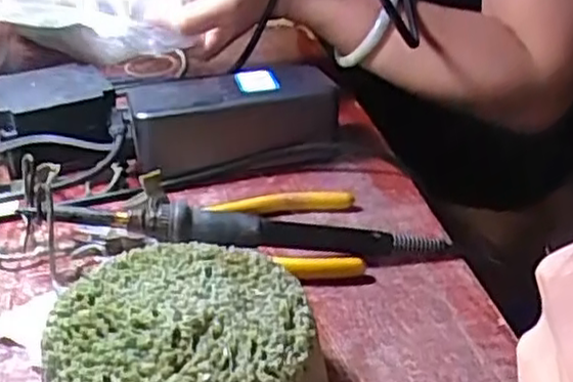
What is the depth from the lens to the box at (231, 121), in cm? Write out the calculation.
Opposite edges: (133, 135), (338, 102)
True size across the view ≈ 13.6 cm
Size in the image = √((338 − 133)² + (135 − 102)²) = 208 px
Focal length ≈ 710 px
Depth = focal length × true size ÷ size in the image = 710 × 13.6 ÷ 208 = 46.4 cm
